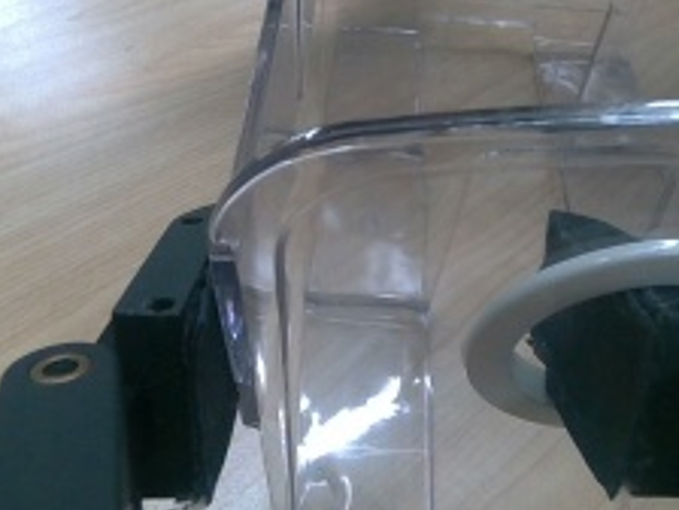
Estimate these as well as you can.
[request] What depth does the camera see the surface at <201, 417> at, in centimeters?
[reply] Approximately 8.1 cm.
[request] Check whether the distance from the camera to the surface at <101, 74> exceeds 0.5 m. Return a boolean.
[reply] False
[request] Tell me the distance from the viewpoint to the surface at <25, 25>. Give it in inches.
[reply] Approximately 12.2 in.
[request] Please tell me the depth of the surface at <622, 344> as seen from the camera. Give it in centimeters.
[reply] Approximately 8.3 cm.
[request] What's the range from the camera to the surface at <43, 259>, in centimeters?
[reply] Approximately 22.8 cm.
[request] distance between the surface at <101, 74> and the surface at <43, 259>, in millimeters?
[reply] Approximately 101 mm.
